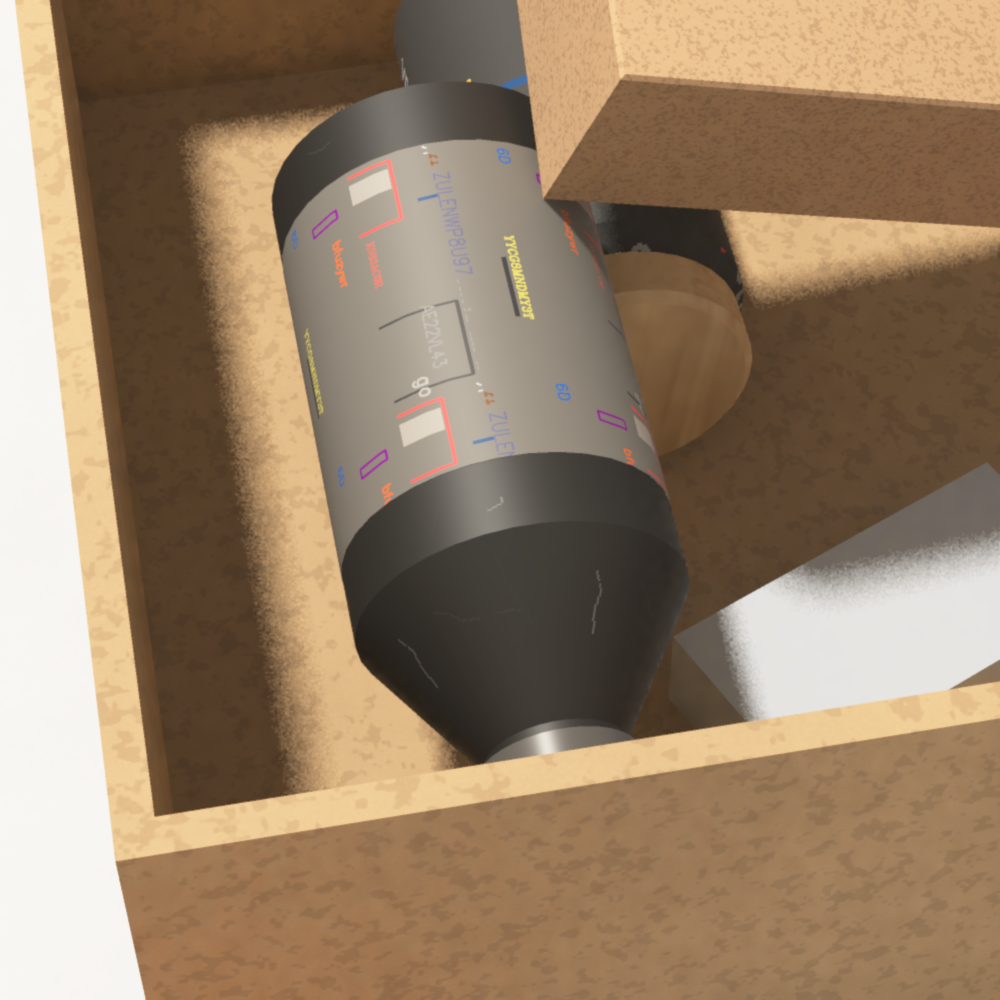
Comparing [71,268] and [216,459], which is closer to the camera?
[71,268]

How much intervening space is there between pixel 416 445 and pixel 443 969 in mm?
94

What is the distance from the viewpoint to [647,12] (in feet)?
1.633

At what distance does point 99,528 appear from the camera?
46.0cm

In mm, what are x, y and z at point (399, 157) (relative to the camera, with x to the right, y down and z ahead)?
(-19, -65, 526)

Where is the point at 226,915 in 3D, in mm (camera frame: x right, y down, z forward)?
(-43, 66, 439)

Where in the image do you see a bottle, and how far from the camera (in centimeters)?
(477,424), 49.3 centimeters

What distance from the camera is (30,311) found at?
0.652m

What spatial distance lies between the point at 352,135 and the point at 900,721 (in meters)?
0.170

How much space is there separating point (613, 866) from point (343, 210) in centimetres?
14.7

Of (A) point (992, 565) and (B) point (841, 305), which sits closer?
(A) point (992, 565)

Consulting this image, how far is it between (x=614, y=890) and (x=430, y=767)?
119mm

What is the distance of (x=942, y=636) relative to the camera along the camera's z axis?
56.2 centimetres

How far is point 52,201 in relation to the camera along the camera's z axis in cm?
50.8

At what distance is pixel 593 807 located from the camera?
1.425 feet

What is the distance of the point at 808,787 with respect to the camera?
1.450 feet

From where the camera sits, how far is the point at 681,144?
0.514m

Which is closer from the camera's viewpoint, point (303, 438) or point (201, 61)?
point (303, 438)
